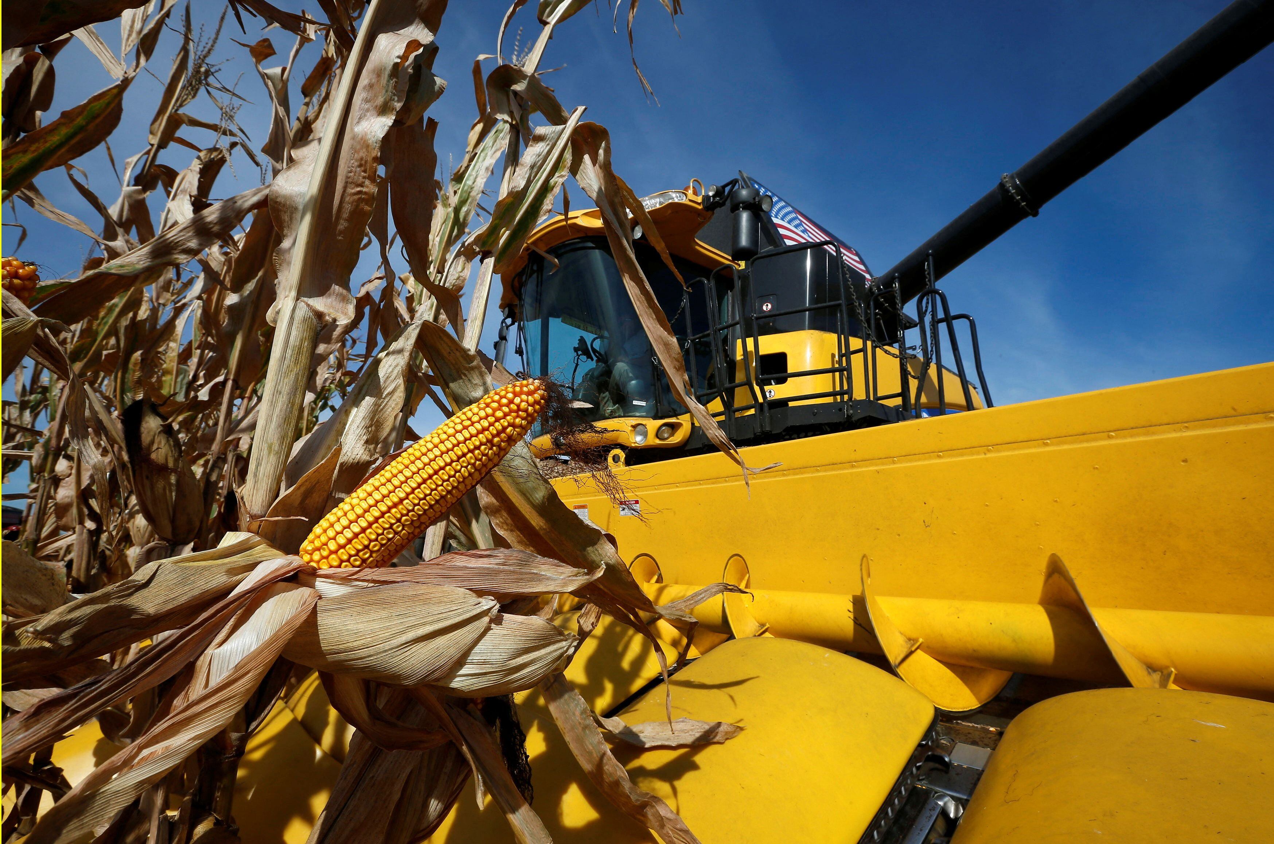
Question: how wide would u say the corn cob at <423, 482> is
Answer: 4.1 centimetres.

Question: Give me the depth of the corn cob at <423, 482>.
Answer: 41.9 centimetres.

